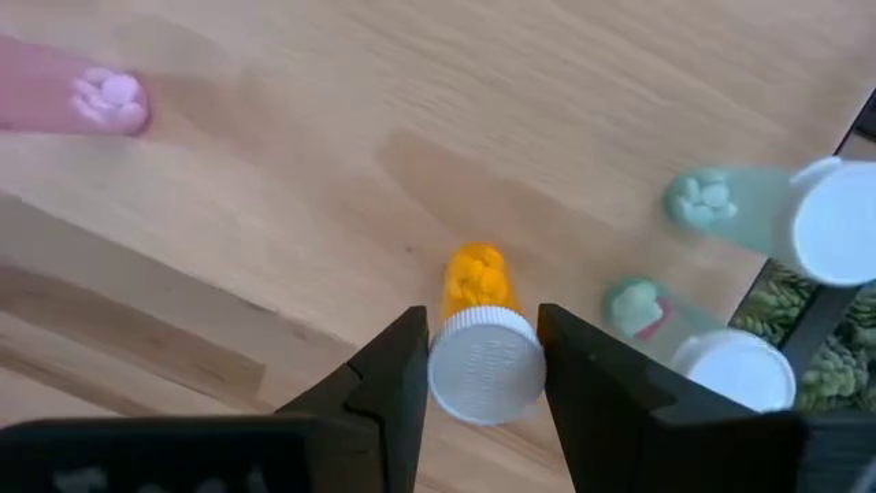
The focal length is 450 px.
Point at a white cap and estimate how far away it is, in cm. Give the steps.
Pixel: (487, 355)
Edges: (487, 307), (487, 425)
Span in pixels = 425 - 307 = 118 px
Actual span ≈ 2.6 cm
Depth = focal length * actual span / span in pixels = 450 * 2.6 / 118 = 9.9 cm
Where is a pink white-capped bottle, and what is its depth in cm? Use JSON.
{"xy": [65, 95], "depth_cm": 12.7}
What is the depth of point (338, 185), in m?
0.156
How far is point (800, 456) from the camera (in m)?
0.037
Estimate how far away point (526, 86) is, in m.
0.149
